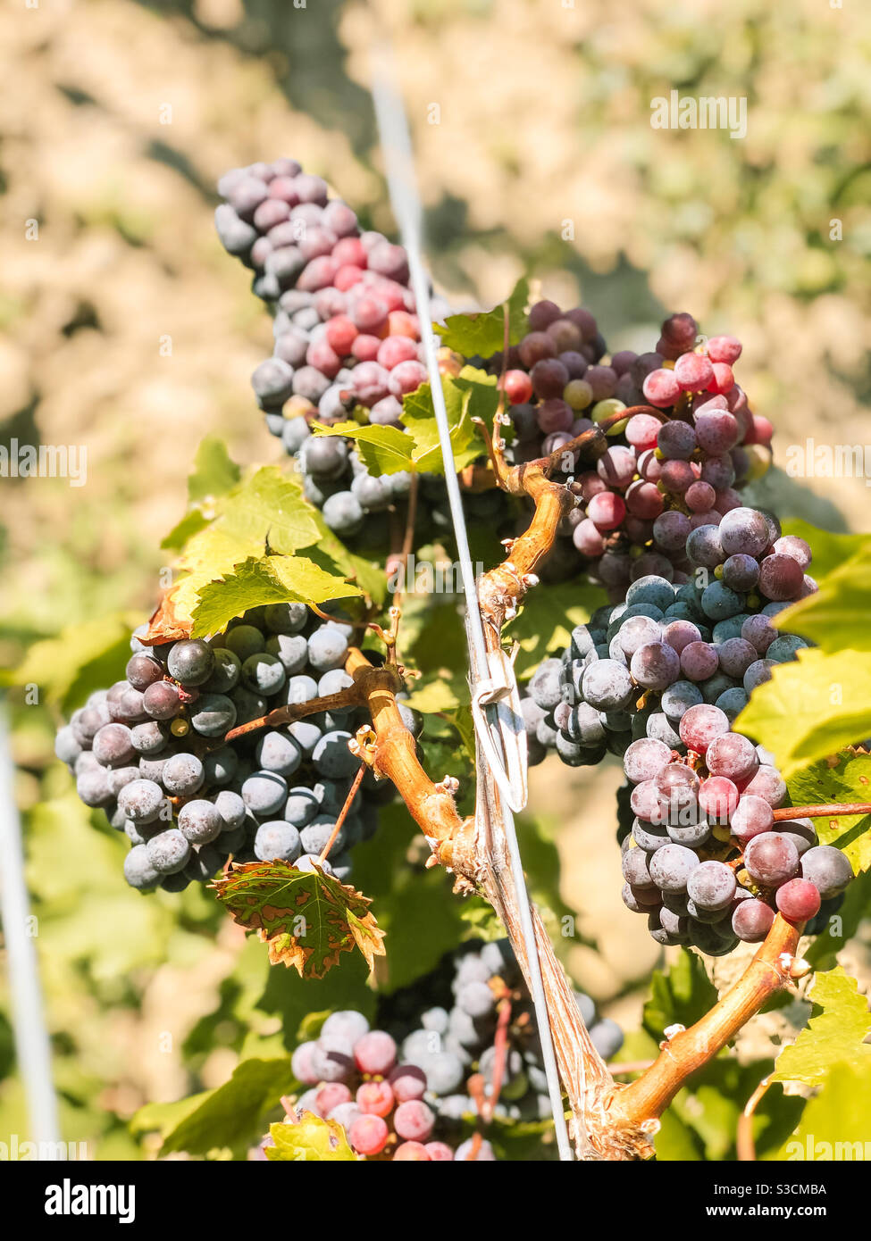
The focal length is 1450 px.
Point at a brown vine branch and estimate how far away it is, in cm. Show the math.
Position in the image: (489, 859)
Edges: (507, 474), (650, 1151)
Size in pixels = sqrt((650 - 507)**2 + (1151 - 474)**2) = 692 px
Real size ~ 19.8 cm
Depth = focal length * real size / size in pixels = 1450 * 19.8 / 692 = 41.5 cm
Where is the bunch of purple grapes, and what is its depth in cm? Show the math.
Position in the image: (689, 738)
Edges: (689, 530), (718, 954)
Size in pixels = sqrt((718 - 689)**2 + (954 - 530)**2) = 425 px
Real size ~ 12.8 cm
Depth = focal length * real size / size in pixels = 1450 * 12.8 / 425 = 43.7 cm
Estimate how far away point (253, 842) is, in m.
0.504
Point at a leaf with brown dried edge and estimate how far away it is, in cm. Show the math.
Position in the image: (301, 915)
Edges: (216, 880), (384, 951)
Size in pixels = sqrt((384 - 216)**2 + (951 - 880)**2) = 182 px
Real size ~ 6.0 cm
Depth = focal length * real size / size in pixels = 1450 * 6.0 / 182 = 47.8 cm
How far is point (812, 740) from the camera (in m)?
0.344
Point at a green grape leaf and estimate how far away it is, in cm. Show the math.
Position in the image: (236, 543)
Edges: (148, 632), (299, 483)
Size in pixels = sqrt((299 - 148)**2 + (632 - 483)**2) = 212 px
Real size ~ 7.7 cm
Depth = focal length * real size / size in pixels = 1450 * 7.7 / 212 = 52.7 cm
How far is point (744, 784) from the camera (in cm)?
42.1
